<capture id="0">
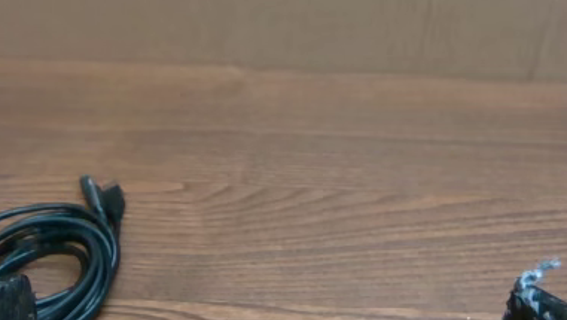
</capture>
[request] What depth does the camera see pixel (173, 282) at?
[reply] approx. 313 mm
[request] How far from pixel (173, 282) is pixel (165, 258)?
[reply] approx. 22 mm
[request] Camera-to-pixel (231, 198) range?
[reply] approx. 387 mm
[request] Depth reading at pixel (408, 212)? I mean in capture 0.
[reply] approx. 381 mm
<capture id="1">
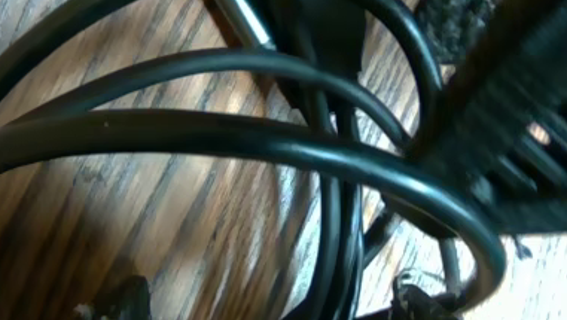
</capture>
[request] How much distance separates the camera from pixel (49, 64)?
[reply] approx. 88 mm
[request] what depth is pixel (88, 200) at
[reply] approx. 96 mm
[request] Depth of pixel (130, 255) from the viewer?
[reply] approx. 102 mm
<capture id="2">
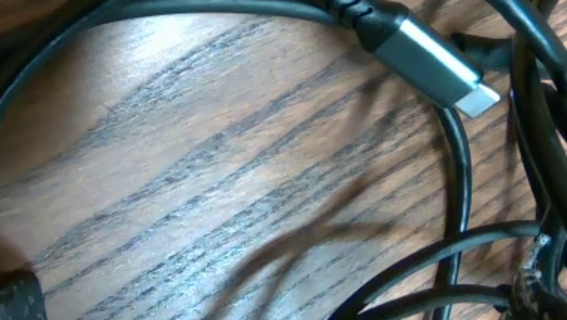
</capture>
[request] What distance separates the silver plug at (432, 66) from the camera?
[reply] approx. 94 mm
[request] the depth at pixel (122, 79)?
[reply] approx. 89 mm
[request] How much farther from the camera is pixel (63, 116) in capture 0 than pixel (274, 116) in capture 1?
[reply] 371 mm
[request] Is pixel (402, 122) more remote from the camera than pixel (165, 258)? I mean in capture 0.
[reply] yes
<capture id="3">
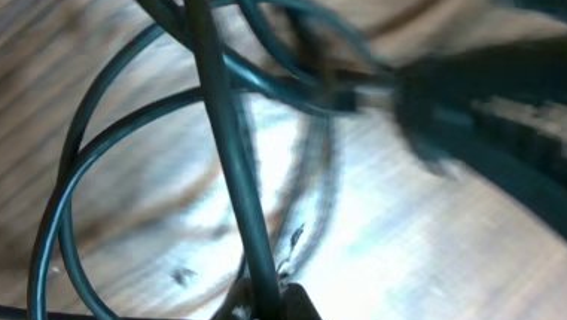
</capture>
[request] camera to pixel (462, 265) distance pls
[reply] approx. 247 mm
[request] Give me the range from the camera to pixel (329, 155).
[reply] approx. 193 mm
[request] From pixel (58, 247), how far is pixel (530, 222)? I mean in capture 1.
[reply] approx. 84 mm
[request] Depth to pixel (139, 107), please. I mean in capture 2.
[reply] approx. 93 mm
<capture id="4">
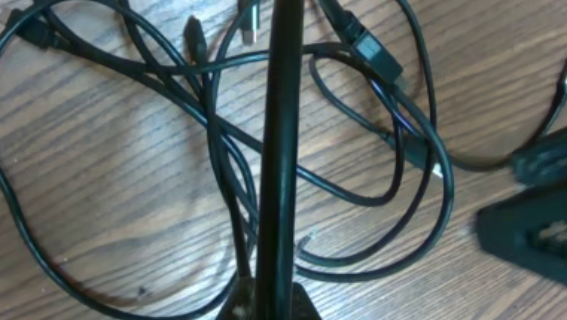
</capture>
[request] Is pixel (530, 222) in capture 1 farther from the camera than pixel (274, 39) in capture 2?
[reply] no
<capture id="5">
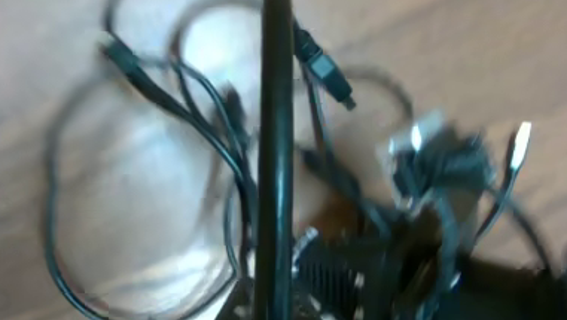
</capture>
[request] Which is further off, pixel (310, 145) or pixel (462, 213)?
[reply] pixel (310, 145)
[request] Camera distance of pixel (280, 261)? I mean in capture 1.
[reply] approx. 122 mm
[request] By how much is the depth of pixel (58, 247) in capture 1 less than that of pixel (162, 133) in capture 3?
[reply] 70 mm
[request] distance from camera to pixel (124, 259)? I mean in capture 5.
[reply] approx. 309 mm
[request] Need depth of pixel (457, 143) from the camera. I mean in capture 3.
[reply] approx. 104 mm
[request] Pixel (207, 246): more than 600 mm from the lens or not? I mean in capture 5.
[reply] no
